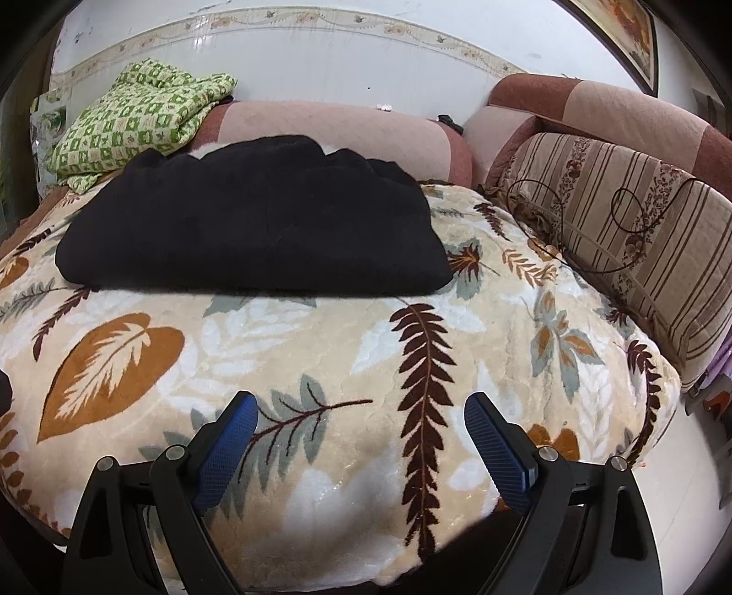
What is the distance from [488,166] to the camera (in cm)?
69.3

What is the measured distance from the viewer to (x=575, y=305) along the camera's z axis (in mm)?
332

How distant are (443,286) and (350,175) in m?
0.163

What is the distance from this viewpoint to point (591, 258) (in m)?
0.427

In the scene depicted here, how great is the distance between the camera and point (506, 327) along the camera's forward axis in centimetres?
26.4

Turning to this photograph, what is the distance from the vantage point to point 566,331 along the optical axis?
0.274m

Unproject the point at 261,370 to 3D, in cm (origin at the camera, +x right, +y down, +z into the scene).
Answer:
(-7.0, 3.7, 18.6)

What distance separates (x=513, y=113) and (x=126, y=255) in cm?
103.3

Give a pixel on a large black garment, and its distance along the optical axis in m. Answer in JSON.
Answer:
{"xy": [255, 219], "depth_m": 0.222}

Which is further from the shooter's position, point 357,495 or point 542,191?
point 542,191

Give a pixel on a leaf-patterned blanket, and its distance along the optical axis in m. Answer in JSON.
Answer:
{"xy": [366, 343], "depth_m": 0.226}

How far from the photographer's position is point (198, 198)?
0.212m

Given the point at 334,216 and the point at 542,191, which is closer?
the point at 334,216

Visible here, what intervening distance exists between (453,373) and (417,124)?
2.436ft

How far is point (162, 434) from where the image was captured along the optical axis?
0.427ft

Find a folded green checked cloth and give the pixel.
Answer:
(137, 118)

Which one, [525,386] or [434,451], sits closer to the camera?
[434,451]

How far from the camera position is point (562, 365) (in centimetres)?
23.0

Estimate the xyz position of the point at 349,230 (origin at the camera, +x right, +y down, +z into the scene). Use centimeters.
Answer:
(-1.1, -7.9, 25.0)

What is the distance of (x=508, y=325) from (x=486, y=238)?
210 mm
